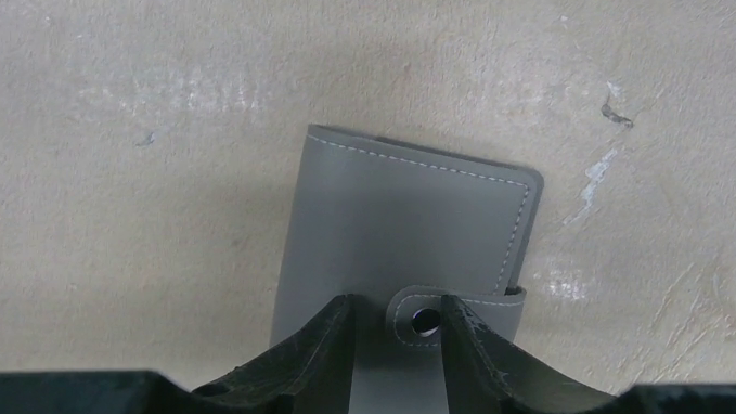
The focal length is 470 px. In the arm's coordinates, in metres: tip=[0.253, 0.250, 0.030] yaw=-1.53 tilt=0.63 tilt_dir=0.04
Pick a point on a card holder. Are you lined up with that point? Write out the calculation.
Card holder: pixel (413, 214)
Spot straight below the gripper: (398, 297)
Error right in the image ≈ 0.005 m
Error up in the image ≈ 0.029 m
Image right, in the arm's axes = (cos(yaw), sin(yaw)) = (cos(-1.53), sin(-1.53)) = (0.041, -0.999)
Image up, in the arm's axes = (-sin(yaw), cos(yaw)) = (0.999, 0.041)
Move = error right × image right + error up × image up = 0.005 × (0.041, -0.999) + 0.029 × (0.999, 0.041) = (0.029, -0.004) m
New position = tip + move = (0.253, 0.250) + (0.029, -0.004) = (0.282, 0.246) m
Length of the move = √(0.029² + (-0.004)²) = 0.029 m
Lined up (within 0.02 m)? 0.029 ≥ 0.02, so no
